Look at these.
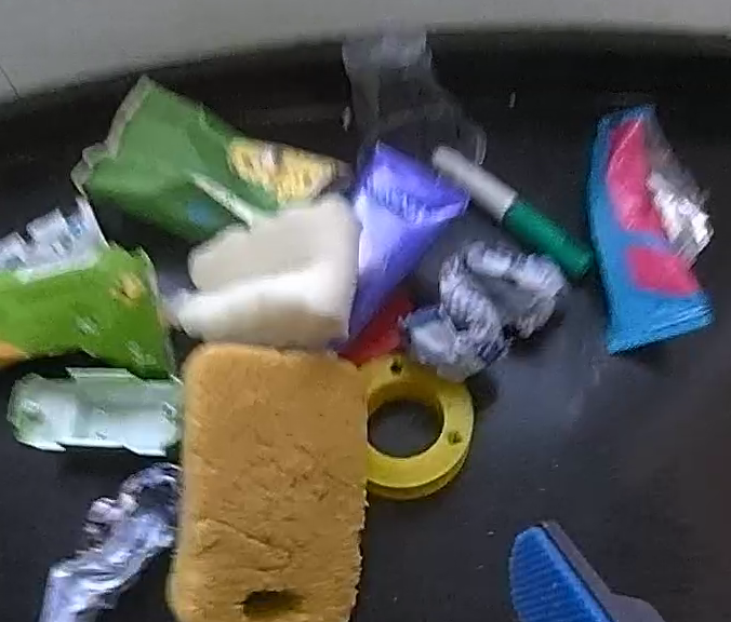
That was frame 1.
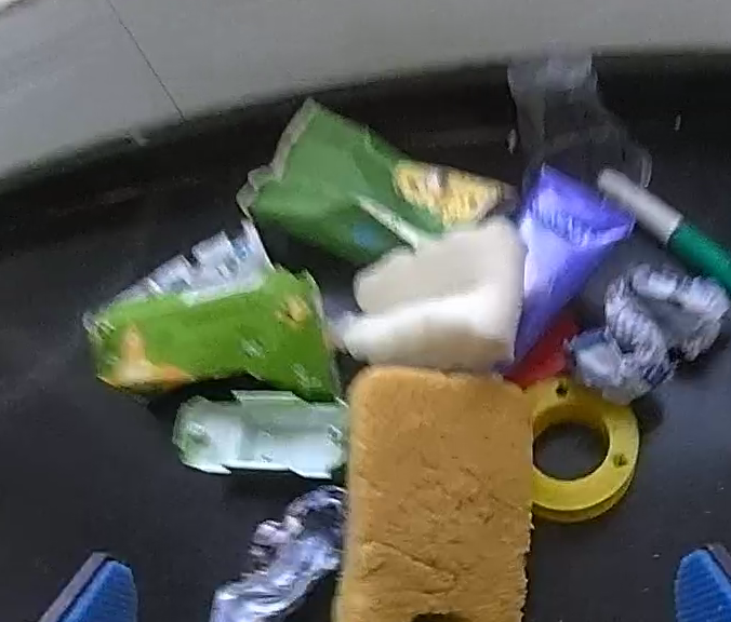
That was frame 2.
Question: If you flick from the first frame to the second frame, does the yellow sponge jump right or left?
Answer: Right.

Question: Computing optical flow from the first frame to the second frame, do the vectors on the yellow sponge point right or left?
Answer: Right.

